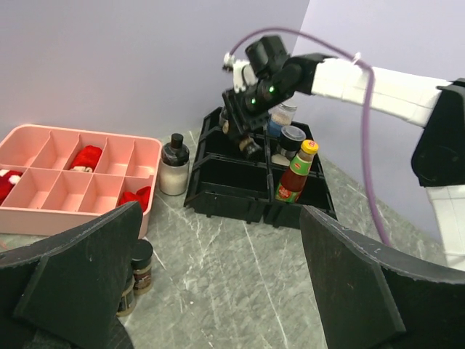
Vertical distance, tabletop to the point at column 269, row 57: 32 cm
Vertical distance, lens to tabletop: 48 cm
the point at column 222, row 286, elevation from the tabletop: 0 cm
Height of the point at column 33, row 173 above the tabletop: 5 cm
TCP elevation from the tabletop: 37 cm
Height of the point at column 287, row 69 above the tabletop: 32 cm
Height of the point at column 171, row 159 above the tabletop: 10 cm
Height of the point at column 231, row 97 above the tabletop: 21 cm
